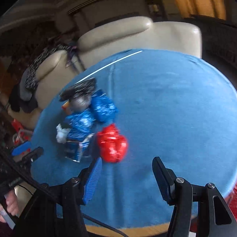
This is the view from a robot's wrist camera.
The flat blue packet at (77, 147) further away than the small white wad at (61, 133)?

No.

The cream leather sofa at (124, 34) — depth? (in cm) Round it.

57 cm, roughly.

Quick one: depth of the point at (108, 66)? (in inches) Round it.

23 in, roughly.

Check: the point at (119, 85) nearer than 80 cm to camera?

Yes.

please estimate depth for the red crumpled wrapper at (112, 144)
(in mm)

The depth is 204 mm.

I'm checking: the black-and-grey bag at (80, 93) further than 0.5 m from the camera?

No.

